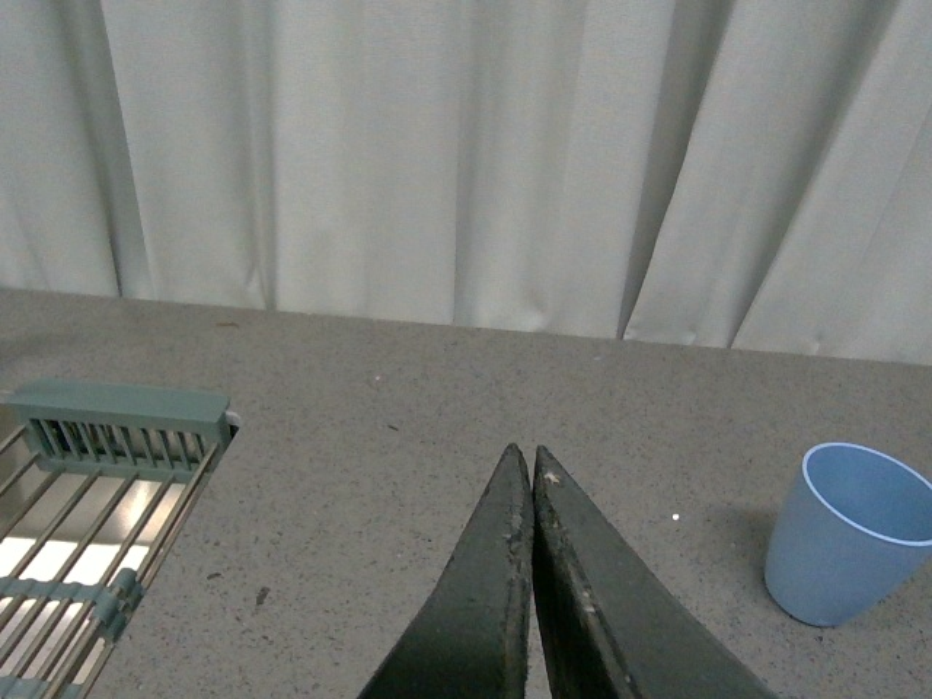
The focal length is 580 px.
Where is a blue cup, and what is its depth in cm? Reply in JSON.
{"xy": [852, 532], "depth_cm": 31.7}
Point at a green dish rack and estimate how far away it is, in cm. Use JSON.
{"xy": [108, 465], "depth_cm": 48.8}
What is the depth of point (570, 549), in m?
0.073
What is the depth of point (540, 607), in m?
0.085
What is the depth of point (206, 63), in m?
0.529
